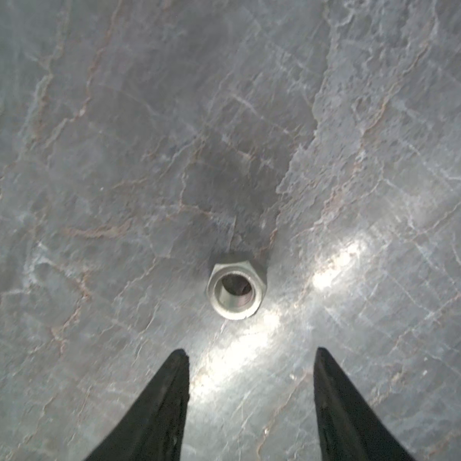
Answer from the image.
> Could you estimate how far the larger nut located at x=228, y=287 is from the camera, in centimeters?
Close to 11.8 cm.
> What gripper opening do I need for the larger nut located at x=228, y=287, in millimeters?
Maybe 23 mm.
